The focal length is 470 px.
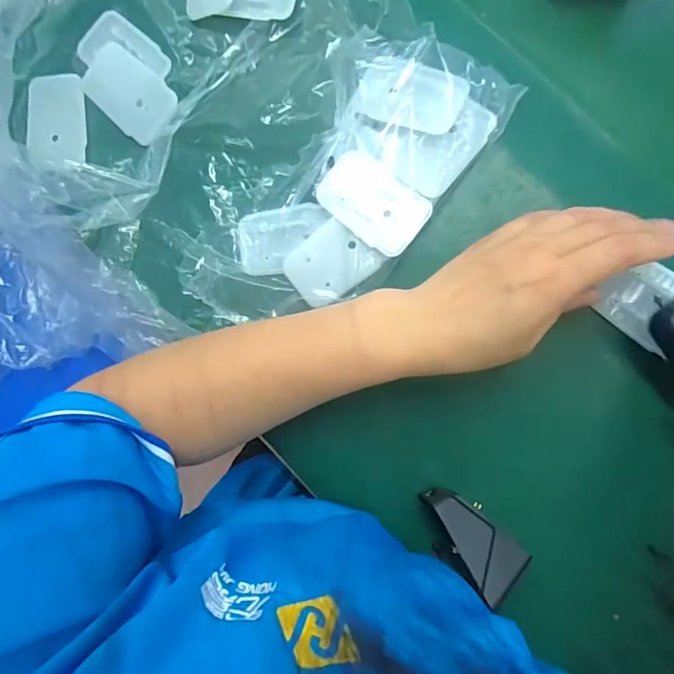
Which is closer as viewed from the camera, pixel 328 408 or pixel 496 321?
pixel 496 321

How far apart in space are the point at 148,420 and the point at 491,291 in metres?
0.198

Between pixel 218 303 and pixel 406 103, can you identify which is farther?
pixel 218 303

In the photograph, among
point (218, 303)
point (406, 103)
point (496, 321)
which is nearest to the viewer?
point (496, 321)

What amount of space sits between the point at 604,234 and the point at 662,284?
0.077 metres

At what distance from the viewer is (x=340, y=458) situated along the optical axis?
1.065ft

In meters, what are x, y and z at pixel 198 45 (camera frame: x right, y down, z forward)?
(-0.098, -0.207, 0.332)

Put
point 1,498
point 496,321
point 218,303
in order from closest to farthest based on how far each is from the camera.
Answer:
1. point 1,498
2. point 496,321
3. point 218,303

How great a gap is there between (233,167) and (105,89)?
0.113m

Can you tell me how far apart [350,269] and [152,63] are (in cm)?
20.6

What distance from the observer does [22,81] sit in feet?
1.115

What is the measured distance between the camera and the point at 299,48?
0.314 meters

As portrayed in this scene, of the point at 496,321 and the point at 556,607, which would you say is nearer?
the point at 496,321

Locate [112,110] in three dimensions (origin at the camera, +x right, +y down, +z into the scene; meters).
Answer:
(-0.163, -0.164, 0.339)

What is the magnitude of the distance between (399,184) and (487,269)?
9.0cm

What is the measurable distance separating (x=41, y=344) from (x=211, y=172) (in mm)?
397

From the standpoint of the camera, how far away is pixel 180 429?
265mm

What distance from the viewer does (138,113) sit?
333 millimetres

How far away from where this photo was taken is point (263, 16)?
12.49 inches

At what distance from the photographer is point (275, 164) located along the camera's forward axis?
321mm

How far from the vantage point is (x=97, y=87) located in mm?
339

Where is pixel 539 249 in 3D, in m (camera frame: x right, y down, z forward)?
(0.104, -0.045, 0.239)

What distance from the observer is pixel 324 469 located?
0.324 meters
